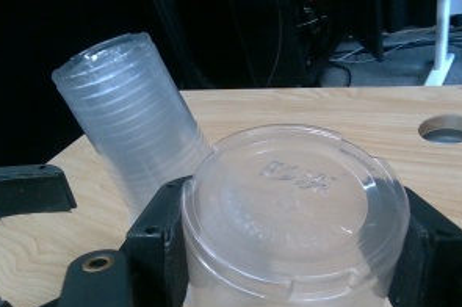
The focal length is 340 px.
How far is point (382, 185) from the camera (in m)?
0.088
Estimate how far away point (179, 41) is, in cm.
144.7
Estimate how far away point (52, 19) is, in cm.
101.4
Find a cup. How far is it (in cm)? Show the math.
Pixel: (295, 204)
Edges: (187, 250), (400, 250)
Apparent span = 400 − 187 = 213 px
True span ≈ 4.9 cm
Distance = focal length × true span / apparent span = 340 × 4.9 / 213 = 7.8 cm
